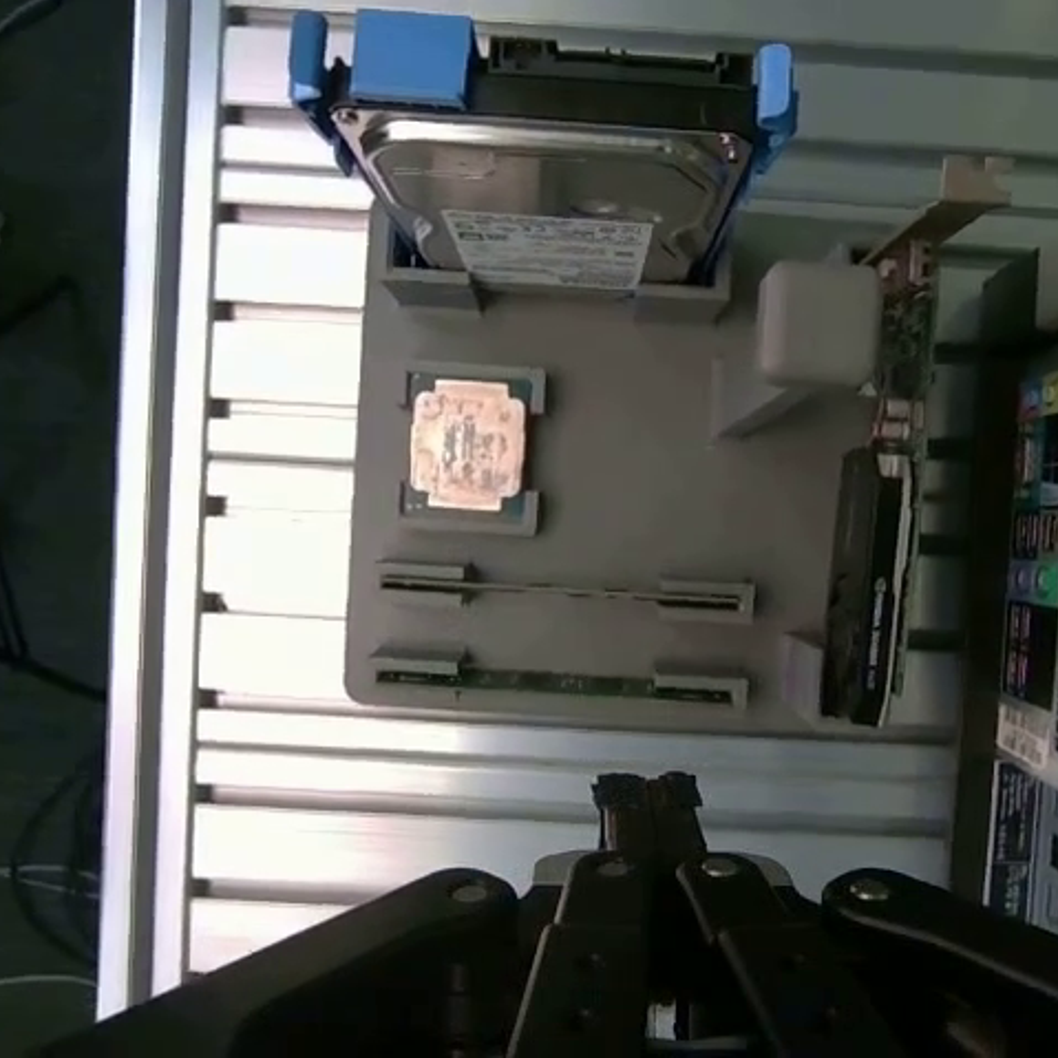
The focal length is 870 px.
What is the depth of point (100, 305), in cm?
115.9
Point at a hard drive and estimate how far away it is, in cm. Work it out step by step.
Location: (524, 162)
Edge pixels: (323, 136), (754, 177)
Size in the image = √((754 − 323)² + (177 − 136)²) = 433 px
Actual size ≈ 11.0 cm
Distance from the camera = focal length × actual size / size in the image = 870 × 11.0 / 433 = 22.1 cm
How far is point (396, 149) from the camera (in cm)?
21.2
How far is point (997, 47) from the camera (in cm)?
35.5
